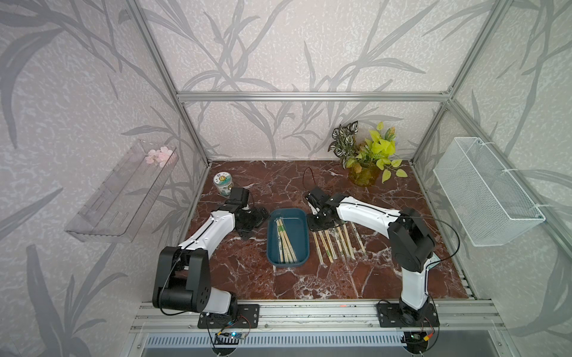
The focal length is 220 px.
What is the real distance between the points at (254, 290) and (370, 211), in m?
0.53
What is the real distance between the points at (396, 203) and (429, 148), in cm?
36.1
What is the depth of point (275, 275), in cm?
83.8
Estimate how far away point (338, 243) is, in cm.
92.1
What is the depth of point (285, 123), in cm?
110.0
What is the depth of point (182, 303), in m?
0.43
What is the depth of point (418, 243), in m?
0.52
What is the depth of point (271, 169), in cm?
119.0
